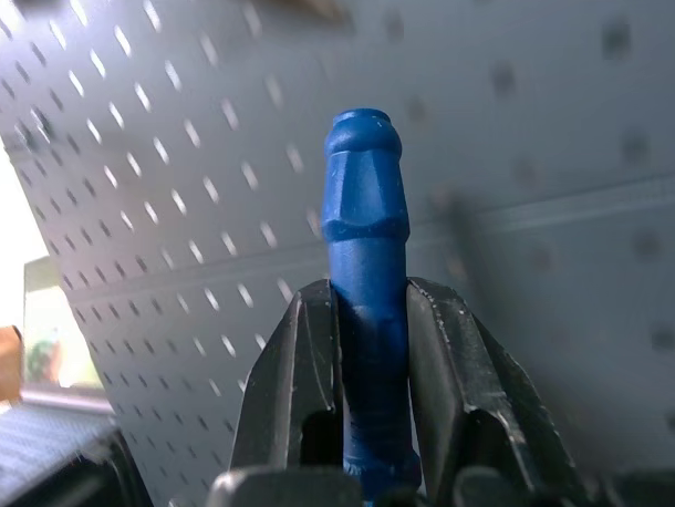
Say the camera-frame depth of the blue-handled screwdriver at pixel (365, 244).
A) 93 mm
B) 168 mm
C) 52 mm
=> A)
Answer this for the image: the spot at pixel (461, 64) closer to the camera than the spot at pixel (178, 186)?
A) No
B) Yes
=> B)
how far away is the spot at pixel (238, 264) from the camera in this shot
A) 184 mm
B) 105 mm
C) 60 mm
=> A)
